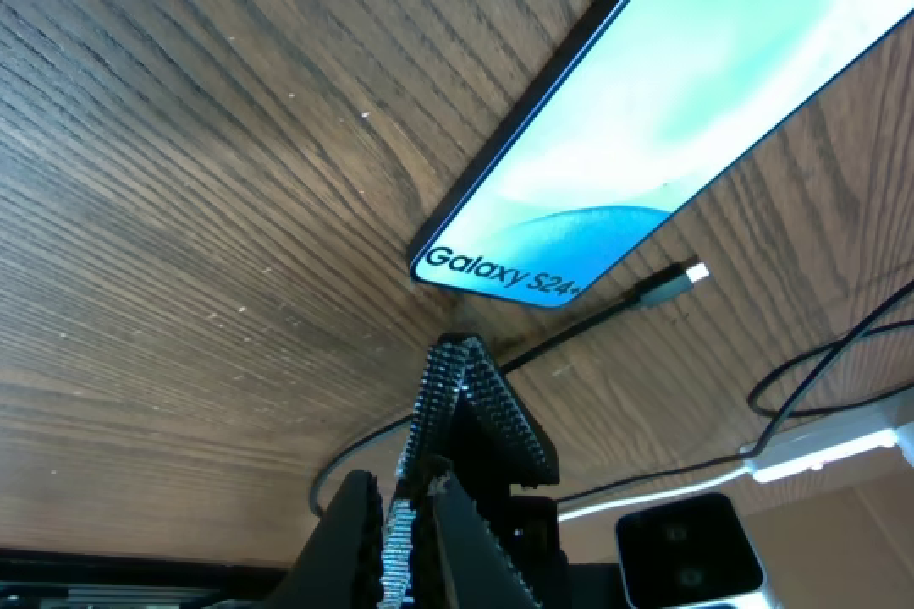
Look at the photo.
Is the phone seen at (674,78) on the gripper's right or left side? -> Right
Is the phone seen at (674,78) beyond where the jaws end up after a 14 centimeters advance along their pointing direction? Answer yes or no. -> No
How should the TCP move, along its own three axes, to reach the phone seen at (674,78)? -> Right: 7.4 centimeters / up: 6.3 centimeters / forward: 7.9 centimeters
